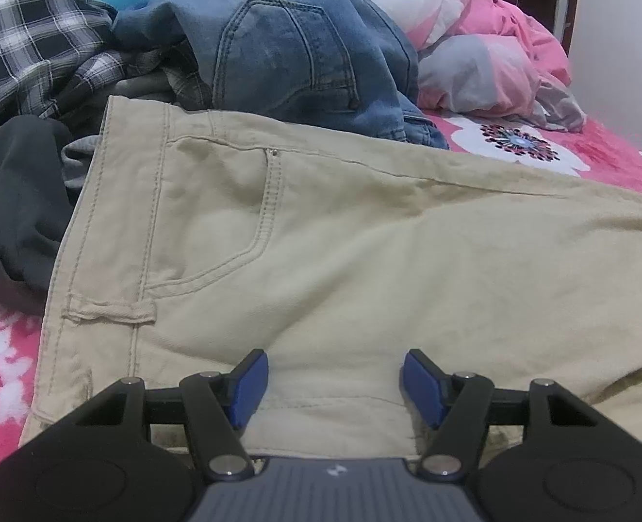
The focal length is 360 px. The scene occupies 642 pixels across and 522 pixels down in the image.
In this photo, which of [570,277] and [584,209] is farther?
[584,209]

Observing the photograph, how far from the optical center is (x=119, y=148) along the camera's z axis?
0.18 meters

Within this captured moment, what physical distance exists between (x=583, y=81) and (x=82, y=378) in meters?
2.40

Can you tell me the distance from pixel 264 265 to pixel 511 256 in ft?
0.51

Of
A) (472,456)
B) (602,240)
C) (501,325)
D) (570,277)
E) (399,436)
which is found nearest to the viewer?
(472,456)

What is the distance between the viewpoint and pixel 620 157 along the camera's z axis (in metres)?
0.53

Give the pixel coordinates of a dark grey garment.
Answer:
(8,204)

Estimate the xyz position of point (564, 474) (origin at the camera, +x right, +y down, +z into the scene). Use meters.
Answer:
(0.045, 0.039, 0.047)

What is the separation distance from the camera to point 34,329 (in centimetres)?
15.2

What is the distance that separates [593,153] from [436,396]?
658mm

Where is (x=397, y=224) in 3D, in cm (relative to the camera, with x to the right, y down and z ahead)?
(5.3, -2.6, 24.8)

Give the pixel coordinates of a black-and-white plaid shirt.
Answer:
(8, 58)

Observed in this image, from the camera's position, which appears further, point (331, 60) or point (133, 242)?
point (331, 60)

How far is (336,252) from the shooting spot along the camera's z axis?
0.21m

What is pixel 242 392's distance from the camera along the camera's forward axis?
0.11 meters

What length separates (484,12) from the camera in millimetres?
622

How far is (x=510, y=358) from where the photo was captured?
15.0cm

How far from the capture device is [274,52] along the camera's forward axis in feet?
0.72

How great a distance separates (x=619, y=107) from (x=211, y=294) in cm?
211.8
